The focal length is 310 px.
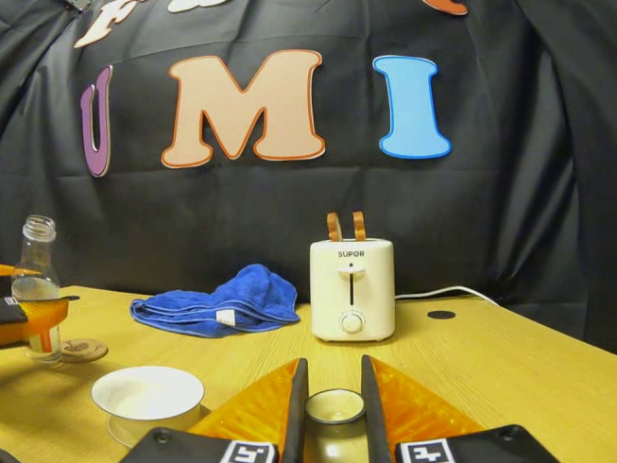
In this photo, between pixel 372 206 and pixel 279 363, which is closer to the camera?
pixel 279 363

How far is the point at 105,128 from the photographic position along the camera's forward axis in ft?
1.968

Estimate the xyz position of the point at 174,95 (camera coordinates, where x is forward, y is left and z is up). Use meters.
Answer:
(0.656, 0.354, 0.391)

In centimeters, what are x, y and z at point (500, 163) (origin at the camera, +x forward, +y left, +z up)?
(61.0, -45.9, 18.8)

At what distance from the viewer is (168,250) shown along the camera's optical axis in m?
0.713

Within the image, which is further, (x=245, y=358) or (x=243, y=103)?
(x=243, y=103)

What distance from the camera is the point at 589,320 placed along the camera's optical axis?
0.485 m

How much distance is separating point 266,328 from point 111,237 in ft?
1.730

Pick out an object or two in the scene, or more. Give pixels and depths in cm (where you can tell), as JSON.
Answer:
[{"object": "small round coaster", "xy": [83, 349]}, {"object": "teacup lid", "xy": [334, 441], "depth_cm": 9.0}]

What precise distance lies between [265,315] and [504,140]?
28.15 inches

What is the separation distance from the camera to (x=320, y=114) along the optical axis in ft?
2.170

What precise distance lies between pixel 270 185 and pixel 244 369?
18.05 inches

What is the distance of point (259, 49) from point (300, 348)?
0.784 meters

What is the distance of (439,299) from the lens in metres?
0.677

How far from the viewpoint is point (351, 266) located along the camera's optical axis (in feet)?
1.438

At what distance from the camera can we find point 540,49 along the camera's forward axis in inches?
21.51

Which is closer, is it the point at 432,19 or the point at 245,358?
the point at 245,358

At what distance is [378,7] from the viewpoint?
0.641m
